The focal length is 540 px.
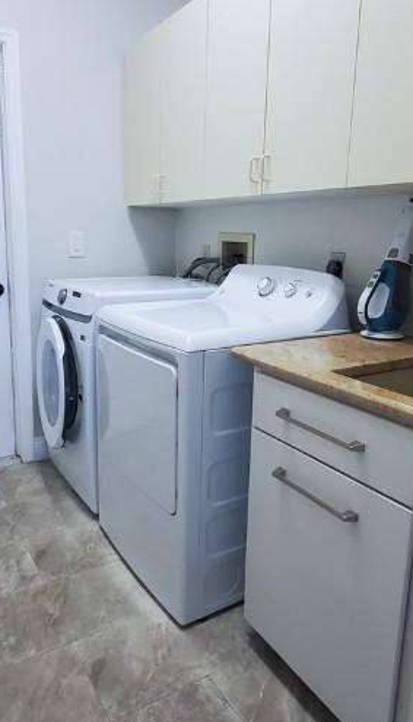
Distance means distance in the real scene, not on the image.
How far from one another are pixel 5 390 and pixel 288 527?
2025mm

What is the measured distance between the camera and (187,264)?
10.2ft

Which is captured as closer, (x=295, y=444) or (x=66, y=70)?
(x=295, y=444)

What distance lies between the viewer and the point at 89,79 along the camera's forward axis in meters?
2.79

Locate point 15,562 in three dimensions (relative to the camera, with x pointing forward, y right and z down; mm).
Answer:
(2031, -731, 774)

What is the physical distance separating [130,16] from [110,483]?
234cm

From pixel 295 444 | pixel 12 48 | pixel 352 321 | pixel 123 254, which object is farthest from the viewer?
pixel 123 254

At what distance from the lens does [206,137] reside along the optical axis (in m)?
2.19

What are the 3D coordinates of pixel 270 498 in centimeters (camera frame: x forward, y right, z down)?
(142, 17, 37)

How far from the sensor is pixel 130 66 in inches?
109

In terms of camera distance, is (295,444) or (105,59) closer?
(295,444)

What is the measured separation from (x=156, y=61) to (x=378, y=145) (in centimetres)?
148

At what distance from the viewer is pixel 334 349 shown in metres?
1.56

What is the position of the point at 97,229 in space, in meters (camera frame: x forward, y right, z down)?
(2.93, -0.58, -0.69)

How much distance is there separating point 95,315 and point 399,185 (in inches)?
45.5

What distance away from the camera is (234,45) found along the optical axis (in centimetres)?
199

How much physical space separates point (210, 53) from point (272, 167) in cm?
62

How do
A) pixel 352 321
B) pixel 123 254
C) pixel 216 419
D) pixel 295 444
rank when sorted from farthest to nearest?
pixel 123 254 → pixel 352 321 → pixel 216 419 → pixel 295 444

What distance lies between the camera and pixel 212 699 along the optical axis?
56.1 inches

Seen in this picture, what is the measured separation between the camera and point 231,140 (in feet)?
6.69

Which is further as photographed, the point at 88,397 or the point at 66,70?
the point at 66,70

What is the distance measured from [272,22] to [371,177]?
28.0 inches

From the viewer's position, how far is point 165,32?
2.43 m
